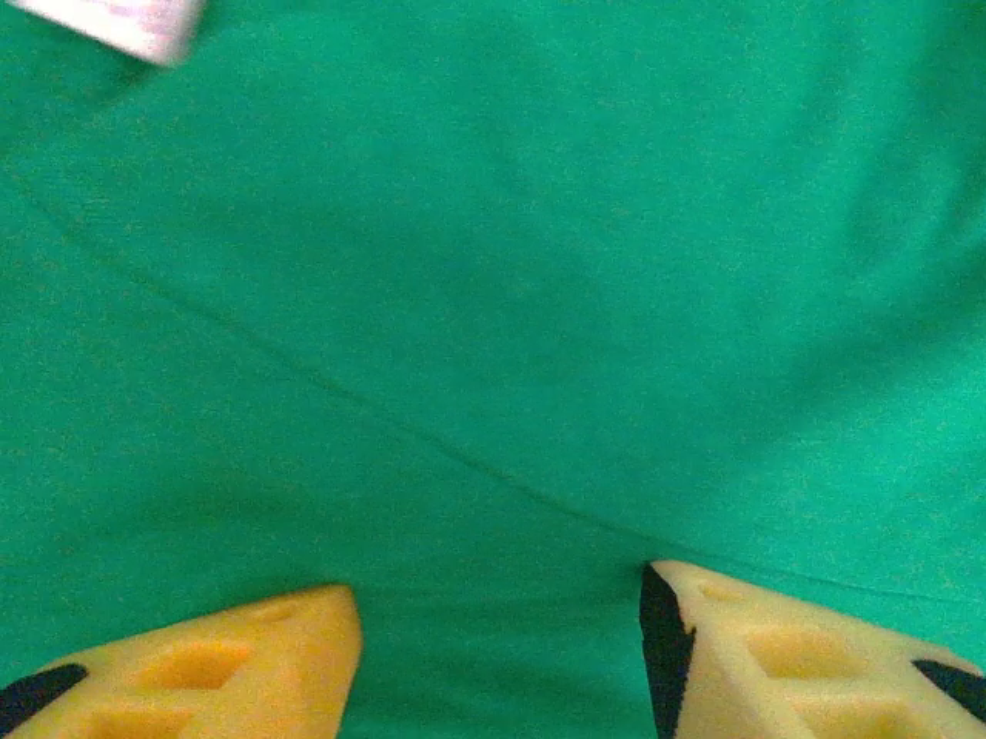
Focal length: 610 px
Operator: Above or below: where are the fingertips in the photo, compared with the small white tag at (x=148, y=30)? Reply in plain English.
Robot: In the photo, the fingertips are below the small white tag at (x=148, y=30).
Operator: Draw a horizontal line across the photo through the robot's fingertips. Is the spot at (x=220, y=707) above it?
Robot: No.
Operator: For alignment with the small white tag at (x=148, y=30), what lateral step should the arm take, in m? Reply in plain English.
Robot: The lateral move that lines the hand up with the small white tag at (x=148, y=30) is 0.04 m left.
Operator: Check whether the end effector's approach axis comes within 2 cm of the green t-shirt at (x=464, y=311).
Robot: No
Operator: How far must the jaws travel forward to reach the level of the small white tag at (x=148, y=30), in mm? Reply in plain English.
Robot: In the pointing direction, the distance still to close between the jaws and the small white tag at (x=148, y=30) is 16 mm.
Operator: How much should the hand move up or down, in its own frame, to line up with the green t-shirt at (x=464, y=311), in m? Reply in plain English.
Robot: The up/down move of the end effector in its own frame that lines it up with the green t-shirt at (x=464, y=311) is 0.04 m up.
